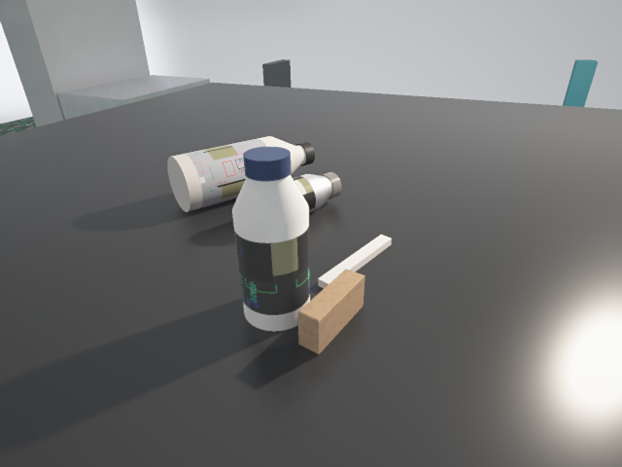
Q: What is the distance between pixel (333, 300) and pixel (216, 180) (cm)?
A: 23.4
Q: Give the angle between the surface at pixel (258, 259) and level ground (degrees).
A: 90
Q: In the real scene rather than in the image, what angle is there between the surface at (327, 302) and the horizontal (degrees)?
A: 0
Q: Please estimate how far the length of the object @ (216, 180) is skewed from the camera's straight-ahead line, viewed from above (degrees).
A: 54
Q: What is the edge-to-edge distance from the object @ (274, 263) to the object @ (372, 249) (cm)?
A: 1.8
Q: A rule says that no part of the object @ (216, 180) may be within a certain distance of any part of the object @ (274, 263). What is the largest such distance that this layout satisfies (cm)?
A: 15.8
